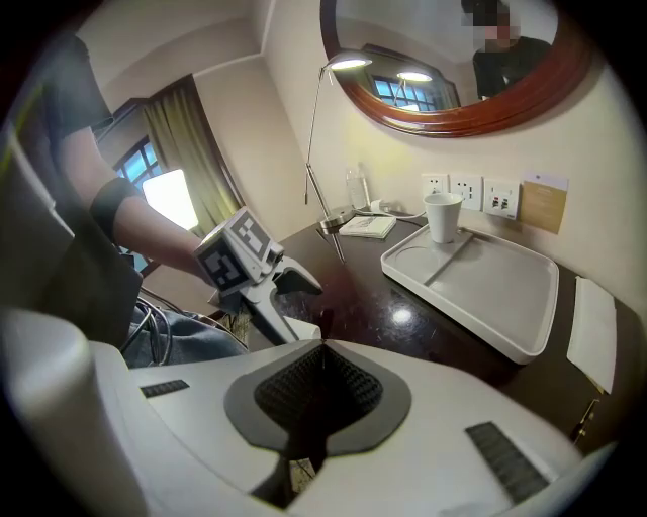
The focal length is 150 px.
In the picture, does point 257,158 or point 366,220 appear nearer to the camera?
point 366,220

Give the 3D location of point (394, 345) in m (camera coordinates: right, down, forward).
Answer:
(0.101, 0.123, 0.194)

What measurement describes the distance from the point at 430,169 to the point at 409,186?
0.10m

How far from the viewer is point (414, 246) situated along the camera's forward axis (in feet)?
1.05

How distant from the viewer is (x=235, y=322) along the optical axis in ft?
4.77

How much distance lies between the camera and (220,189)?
0.97 metres

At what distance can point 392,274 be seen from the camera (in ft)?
0.94

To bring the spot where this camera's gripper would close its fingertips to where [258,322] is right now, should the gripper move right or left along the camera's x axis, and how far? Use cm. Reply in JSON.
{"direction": "left", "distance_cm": 7.8}

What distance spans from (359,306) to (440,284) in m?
0.15

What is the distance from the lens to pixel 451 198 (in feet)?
0.87

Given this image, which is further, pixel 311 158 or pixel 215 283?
pixel 311 158

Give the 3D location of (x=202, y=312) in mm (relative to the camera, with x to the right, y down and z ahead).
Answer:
(-1445, 605, 1466)

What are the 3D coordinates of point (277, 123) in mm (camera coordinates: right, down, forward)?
(-368, -1065, 911)

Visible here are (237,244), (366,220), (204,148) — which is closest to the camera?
(237,244)

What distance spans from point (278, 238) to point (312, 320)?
1111mm

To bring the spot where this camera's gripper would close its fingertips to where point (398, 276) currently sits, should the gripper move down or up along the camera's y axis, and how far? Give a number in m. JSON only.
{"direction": "up", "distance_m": 0.025}

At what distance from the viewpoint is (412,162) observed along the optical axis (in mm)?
395

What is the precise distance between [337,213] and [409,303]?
21.42 inches

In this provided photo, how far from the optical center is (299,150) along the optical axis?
3.484 feet

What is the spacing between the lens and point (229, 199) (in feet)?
3.33

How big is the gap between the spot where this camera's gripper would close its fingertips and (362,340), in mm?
149

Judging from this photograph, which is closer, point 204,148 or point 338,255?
point 338,255

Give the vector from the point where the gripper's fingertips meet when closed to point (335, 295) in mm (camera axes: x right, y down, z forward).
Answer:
(28, 20, 216)

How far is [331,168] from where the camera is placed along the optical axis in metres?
0.85

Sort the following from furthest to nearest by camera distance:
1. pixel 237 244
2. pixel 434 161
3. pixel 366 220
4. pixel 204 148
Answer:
pixel 204 148 → pixel 366 220 → pixel 434 161 → pixel 237 244

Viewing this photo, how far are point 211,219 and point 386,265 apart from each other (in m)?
1.37

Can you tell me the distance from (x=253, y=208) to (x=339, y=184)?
0.69 meters
